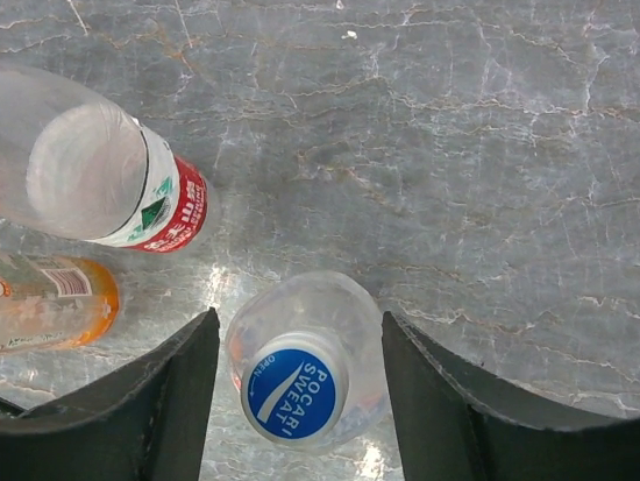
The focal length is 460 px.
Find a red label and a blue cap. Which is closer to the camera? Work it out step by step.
Red label: at (187, 219), depth ≈ 26.8 cm
Blue cap: at (293, 388), depth ≈ 12.3 cm
Compare the depths: 12.3 < 26.8
Answer: blue cap
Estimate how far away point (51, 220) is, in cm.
18.1
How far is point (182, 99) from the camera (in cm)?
34.5
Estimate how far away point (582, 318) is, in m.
0.300
